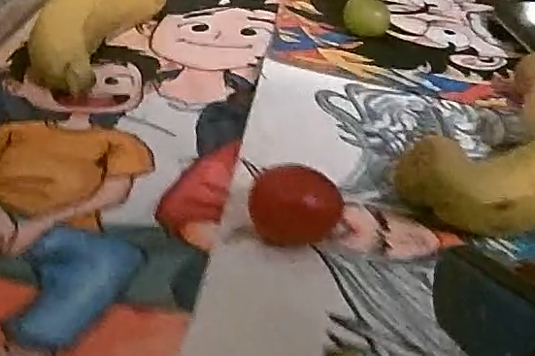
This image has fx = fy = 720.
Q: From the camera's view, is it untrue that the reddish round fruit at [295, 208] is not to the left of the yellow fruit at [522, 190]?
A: yes
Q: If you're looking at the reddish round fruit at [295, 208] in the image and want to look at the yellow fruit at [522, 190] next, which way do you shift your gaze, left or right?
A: right
